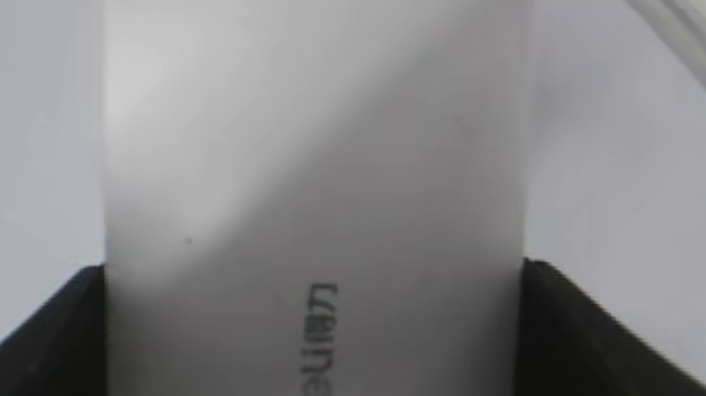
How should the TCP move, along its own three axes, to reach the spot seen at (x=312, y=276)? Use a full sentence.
The TCP reaches the spot seen at (x=312, y=276) after a tool-frame translation of 0.000 m to the left, 0.016 m up and 0.013 m back.

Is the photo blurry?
Yes, quite blurry.

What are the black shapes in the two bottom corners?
They look like the gripper's fingers.

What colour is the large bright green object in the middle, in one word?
White

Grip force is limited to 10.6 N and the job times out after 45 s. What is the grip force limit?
The grip force limit is 10.6 N.

